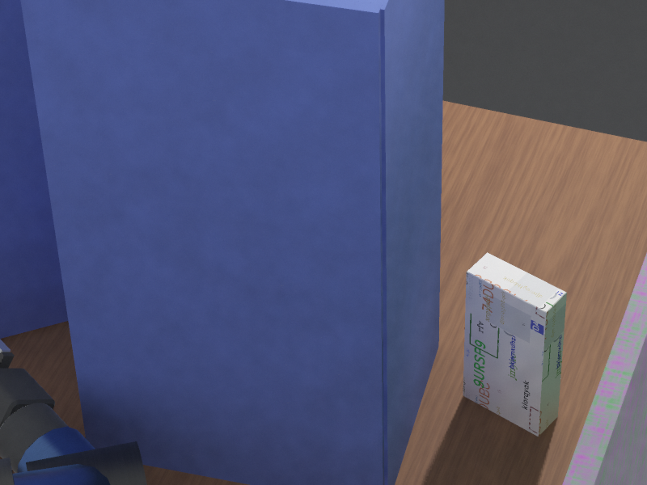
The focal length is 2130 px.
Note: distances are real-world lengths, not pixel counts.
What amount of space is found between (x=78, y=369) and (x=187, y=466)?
154 mm

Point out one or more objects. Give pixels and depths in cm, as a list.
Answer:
- box (513, 343): 211.0 cm

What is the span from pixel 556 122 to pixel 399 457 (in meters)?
1.574

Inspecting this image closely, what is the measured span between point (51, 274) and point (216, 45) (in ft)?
1.867

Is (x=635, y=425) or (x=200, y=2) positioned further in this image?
(x=200, y=2)

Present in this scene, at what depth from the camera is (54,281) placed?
2.265m

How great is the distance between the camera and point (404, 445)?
2.151 metres

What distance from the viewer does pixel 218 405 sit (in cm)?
206.4

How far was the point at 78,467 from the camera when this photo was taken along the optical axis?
6.455ft

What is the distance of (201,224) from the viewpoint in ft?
6.251

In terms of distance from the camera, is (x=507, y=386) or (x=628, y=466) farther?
(x=507, y=386)

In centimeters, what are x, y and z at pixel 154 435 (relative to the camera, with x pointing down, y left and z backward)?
(19.2, 16.8, -212.0)

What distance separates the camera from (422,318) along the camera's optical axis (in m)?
2.133

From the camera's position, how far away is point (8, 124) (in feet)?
6.921

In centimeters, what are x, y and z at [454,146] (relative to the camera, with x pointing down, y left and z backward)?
(-11.3, -15.4, -251.3)

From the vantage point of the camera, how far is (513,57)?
3746 millimetres

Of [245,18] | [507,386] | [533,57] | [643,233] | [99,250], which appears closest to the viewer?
[245,18]

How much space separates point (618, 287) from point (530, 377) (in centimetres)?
25.2
